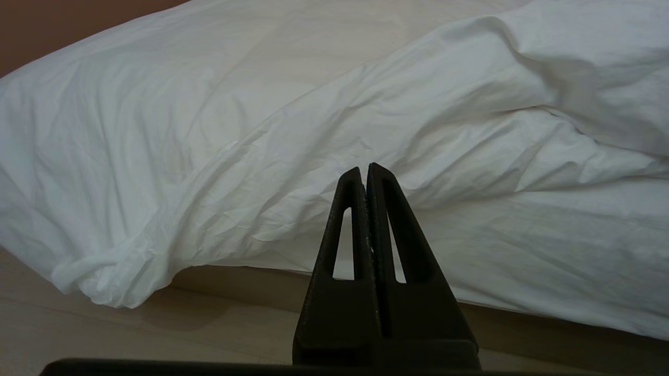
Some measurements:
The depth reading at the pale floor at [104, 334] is 84.0cm.
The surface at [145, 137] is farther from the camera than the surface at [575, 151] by 11.7cm.
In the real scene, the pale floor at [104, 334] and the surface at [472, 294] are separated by 87.1cm, point to point.
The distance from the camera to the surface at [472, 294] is 55.6cm.
